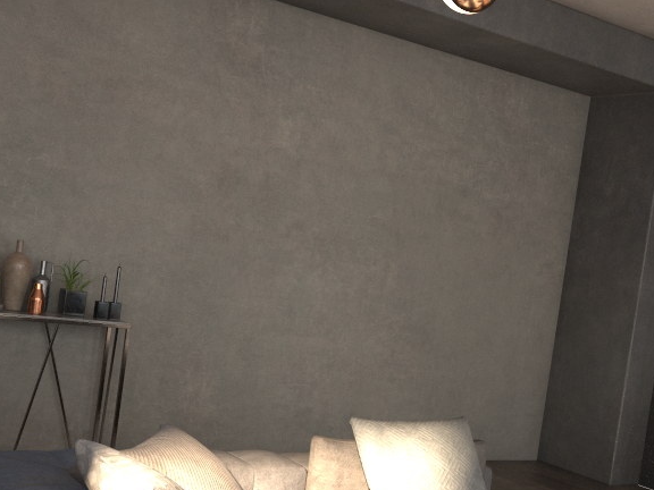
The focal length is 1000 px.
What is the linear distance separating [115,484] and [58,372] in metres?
3.09

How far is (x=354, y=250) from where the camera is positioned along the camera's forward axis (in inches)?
253

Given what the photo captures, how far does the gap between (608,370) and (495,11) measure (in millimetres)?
2646

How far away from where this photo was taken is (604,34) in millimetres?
6418

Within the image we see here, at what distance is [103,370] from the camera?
5577 mm

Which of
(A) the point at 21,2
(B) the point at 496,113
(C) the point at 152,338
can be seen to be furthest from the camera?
(B) the point at 496,113

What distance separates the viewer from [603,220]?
23.4ft

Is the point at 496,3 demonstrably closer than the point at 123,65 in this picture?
No

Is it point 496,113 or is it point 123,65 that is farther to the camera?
point 496,113

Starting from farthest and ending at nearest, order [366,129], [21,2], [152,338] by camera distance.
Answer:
[366,129] → [152,338] → [21,2]

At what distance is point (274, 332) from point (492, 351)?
1.78 m

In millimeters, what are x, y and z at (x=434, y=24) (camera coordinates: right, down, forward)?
(637, -1300, 5979)

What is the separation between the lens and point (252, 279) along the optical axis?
6.07m

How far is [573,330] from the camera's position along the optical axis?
725 cm

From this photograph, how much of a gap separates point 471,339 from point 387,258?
0.94m

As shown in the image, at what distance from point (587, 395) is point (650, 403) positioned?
1.44 ft

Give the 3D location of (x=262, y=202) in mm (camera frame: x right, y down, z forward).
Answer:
(-379, -251, 6069)

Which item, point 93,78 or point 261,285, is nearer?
point 93,78

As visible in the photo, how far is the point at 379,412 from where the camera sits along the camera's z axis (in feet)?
21.7

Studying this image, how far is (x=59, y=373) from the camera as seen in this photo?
18.1 ft

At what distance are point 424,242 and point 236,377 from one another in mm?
1585

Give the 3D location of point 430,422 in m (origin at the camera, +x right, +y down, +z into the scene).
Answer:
(0.39, 0.66, 3.68)

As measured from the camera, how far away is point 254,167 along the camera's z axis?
6027mm
